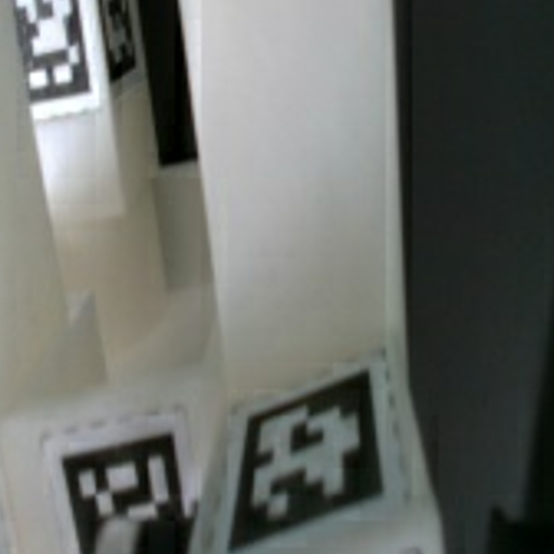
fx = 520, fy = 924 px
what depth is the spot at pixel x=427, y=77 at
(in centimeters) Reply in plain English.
Maybe 17.1 cm.
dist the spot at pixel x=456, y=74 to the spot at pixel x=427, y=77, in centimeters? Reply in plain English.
1.0 cm or so.
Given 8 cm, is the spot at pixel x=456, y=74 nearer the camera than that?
Nope.
